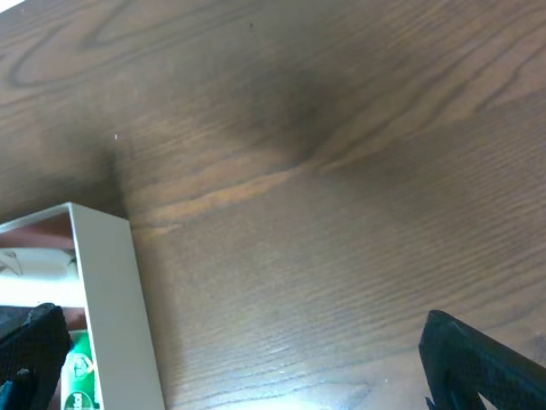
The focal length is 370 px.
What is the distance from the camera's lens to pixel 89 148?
14.97 inches

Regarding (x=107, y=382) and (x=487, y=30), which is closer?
(x=107, y=382)

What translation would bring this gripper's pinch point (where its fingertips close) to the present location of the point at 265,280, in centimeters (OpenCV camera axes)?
(0.2, 3.3, 23.6)

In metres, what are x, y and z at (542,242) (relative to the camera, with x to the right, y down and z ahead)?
(0.212, 0.029, 0.311)

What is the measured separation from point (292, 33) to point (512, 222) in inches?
10.37

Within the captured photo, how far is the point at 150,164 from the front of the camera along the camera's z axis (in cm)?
36.7

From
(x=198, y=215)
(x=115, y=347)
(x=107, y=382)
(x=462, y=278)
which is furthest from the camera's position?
(x=198, y=215)

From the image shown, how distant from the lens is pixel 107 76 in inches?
15.59

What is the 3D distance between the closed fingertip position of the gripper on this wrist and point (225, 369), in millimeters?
252

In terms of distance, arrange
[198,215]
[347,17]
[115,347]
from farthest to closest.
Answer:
[347,17], [198,215], [115,347]

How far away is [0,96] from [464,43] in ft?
1.66

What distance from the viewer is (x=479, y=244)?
1.038ft

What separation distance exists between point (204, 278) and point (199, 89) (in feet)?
0.63

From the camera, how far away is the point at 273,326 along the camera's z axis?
322 millimetres

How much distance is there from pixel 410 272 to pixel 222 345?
17.2cm

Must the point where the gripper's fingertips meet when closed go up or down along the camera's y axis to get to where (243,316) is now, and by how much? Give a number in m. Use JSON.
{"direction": "down", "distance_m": 0.064}

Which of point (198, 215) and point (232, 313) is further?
point (198, 215)

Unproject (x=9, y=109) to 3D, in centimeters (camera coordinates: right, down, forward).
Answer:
(-31.0, -11.2, 40.5)

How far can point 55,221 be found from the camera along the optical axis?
28.7 cm

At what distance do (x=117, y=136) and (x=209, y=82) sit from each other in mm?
113

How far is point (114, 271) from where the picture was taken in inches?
11.81

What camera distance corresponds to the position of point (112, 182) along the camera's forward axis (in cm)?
36.9

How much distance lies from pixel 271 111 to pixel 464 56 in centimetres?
18.1

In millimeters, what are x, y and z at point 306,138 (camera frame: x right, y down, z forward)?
(31, -63, 353)

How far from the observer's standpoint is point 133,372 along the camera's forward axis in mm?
284

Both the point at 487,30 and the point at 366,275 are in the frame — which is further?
the point at 487,30

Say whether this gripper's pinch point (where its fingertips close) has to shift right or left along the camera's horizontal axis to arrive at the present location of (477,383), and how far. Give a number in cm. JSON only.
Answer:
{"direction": "right", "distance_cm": 5.0}
